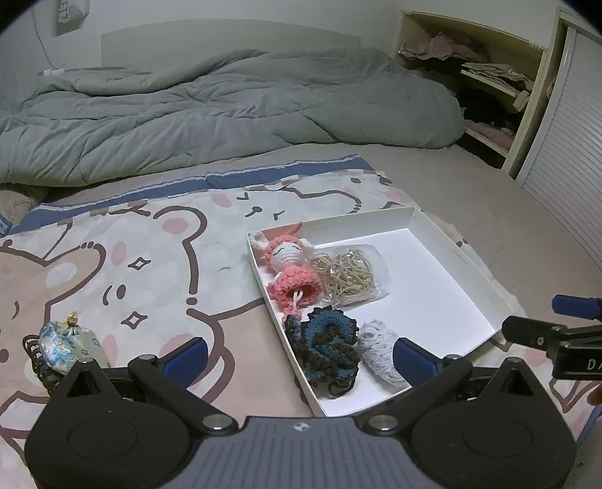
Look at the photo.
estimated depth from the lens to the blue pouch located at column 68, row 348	8.0 inches
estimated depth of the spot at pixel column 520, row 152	30.2 inches
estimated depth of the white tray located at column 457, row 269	16.3 inches
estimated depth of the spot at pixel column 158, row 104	24.4 inches
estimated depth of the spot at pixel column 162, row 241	15.8 inches
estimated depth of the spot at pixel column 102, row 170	19.8 inches
